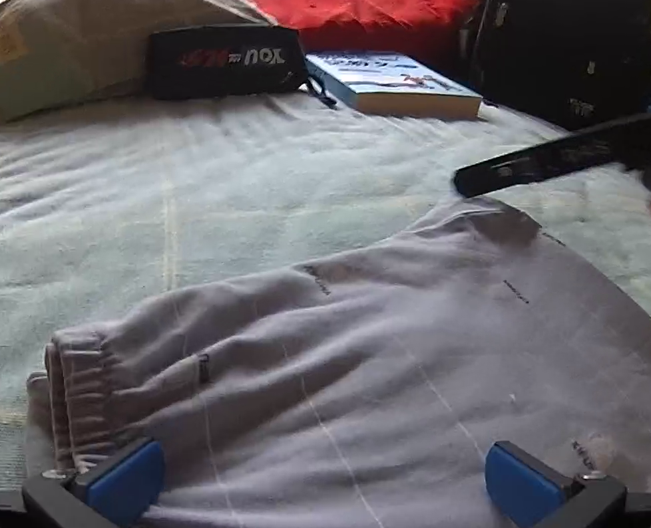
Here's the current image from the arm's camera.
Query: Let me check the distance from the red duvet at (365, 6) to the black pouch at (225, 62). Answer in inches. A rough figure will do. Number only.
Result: 17
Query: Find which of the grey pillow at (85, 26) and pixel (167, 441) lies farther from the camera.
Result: grey pillow at (85, 26)
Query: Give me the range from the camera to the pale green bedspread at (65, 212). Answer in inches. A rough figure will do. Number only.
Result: 12
